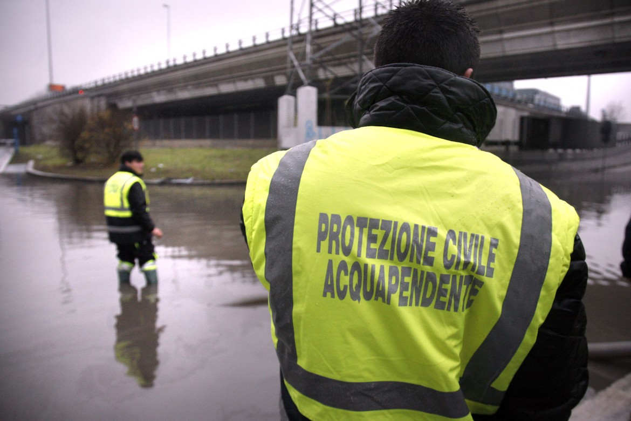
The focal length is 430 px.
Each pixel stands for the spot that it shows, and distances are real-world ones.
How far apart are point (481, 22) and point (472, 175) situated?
18.1m

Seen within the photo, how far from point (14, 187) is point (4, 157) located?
21385 millimetres

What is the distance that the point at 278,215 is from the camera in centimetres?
126

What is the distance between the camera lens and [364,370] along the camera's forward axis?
3.99ft

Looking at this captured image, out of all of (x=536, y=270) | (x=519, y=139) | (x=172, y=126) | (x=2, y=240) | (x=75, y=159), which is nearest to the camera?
(x=536, y=270)

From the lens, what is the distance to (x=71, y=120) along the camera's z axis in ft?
92.4

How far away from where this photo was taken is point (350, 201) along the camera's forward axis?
1.21 meters

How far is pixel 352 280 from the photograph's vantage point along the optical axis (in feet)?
3.95

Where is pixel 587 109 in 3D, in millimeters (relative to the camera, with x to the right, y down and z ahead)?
(15578, -5770, 24672)

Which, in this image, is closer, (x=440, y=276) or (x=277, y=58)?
(x=440, y=276)

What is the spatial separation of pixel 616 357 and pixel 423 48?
12.9 feet

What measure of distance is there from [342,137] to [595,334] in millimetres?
4598

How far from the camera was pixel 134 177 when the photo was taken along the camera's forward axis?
222 inches

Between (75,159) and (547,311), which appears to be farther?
(75,159)

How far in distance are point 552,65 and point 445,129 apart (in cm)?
2009

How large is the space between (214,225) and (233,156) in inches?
727

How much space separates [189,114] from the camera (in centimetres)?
5066

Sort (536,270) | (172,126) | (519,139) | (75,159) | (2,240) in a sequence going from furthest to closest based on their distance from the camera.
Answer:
(172,126), (75,159), (519,139), (2,240), (536,270)

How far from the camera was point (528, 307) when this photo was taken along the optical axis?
1.19 m

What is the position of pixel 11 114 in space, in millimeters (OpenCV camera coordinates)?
(-22442, -7097, 31703)

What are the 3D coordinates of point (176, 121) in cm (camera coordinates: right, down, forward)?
(-1565, -996, 4828)

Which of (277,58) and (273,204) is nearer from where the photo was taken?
(273,204)

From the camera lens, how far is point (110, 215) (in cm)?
556
